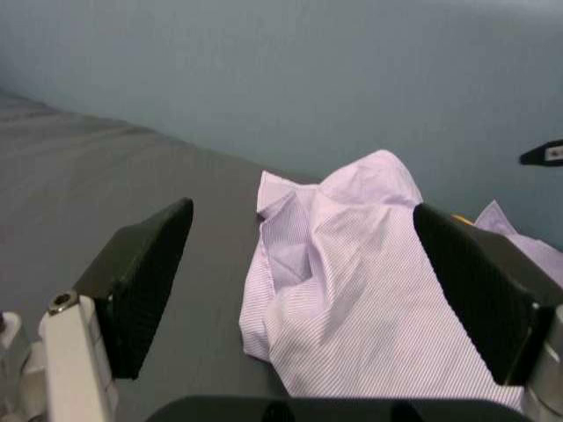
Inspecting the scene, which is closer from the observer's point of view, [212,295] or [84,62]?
[212,295]

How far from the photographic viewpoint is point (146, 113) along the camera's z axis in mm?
724

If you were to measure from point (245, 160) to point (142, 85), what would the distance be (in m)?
0.29

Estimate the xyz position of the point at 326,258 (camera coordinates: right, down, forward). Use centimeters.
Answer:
(4.8, 3.4, 28.3)

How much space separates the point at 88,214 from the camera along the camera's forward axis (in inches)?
15.69

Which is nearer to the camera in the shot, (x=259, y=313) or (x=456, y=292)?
(x=456, y=292)

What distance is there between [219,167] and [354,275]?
15.93 inches

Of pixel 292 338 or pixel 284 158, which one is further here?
pixel 284 158

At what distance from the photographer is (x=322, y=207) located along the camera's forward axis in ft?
1.10

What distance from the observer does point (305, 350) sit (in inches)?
9.61

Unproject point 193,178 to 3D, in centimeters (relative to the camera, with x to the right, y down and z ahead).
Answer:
(-16.0, -4.8, 54.2)

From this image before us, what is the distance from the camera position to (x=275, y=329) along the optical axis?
268mm

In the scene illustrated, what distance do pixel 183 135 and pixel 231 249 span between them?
0.40 m

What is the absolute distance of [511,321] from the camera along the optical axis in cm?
7.9

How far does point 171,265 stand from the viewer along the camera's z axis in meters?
0.10

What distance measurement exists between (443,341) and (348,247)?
0.11 m

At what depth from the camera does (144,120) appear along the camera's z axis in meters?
0.73

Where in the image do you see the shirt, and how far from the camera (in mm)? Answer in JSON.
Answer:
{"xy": [352, 273], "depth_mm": 288}
